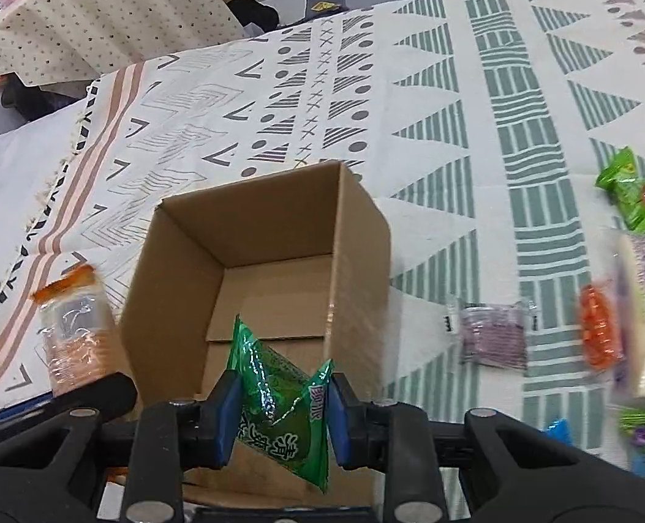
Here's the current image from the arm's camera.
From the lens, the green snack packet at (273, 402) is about 0.13 metres away.
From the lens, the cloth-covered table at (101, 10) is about 0.71 metres away.
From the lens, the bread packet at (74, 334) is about 0.18 metres away.
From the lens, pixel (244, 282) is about 0.37 metres away.
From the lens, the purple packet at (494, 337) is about 0.26 metres away.
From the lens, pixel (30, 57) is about 0.72 metres away.
